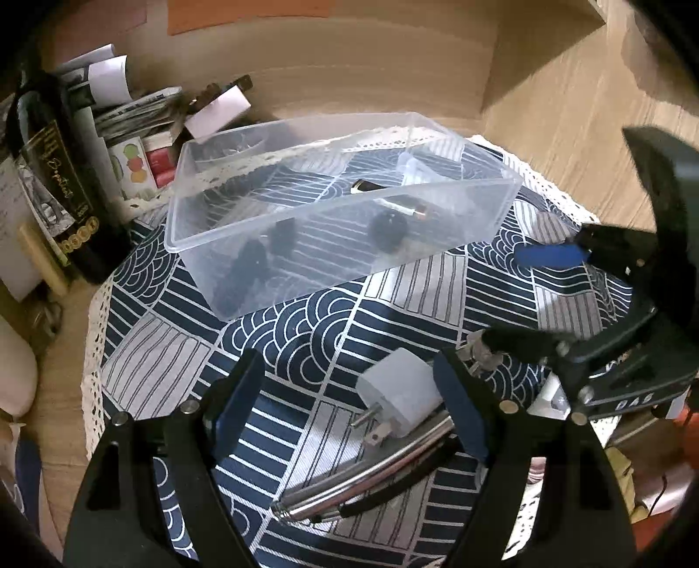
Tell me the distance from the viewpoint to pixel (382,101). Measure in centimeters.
Somewhere near 35.1 cm.
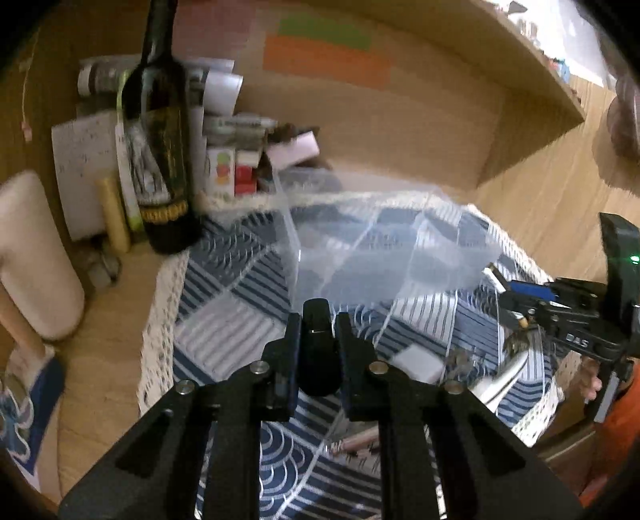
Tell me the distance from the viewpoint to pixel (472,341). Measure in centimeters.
Somewhere near 22.4 cm.
